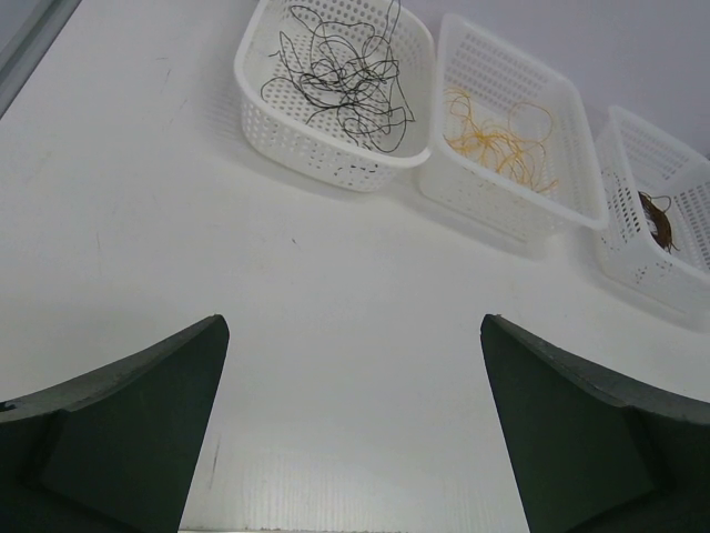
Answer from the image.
The distance from the camera to point (355, 505) comes out to 36.7cm.
The range from the camera to point (159, 144) is 46.5cm.
The camera depth at point (149, 101) is 48.8cm.
Point (133, 500) lies at roughly 8.8cm from the camera.
